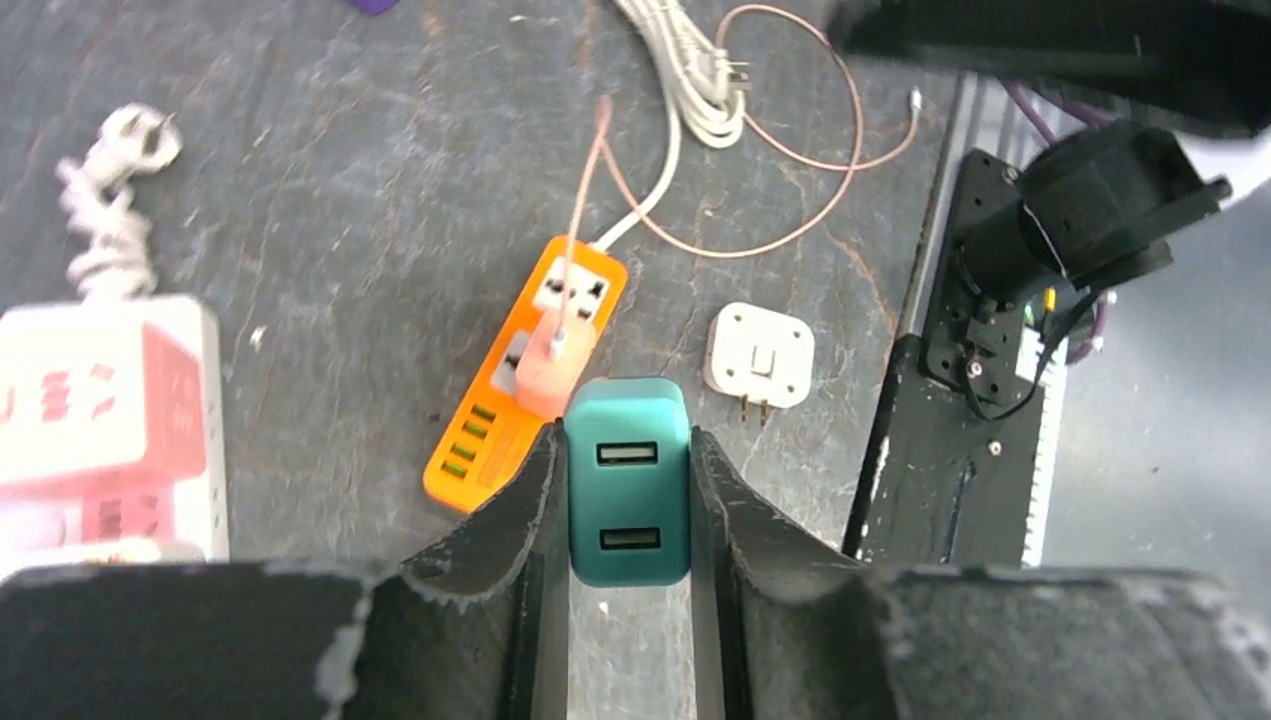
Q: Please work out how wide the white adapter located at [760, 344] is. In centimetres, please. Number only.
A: 6.7
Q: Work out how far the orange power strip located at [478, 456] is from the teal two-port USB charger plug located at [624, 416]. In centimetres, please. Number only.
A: 20.8
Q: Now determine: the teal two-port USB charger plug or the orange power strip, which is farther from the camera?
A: orange power strip
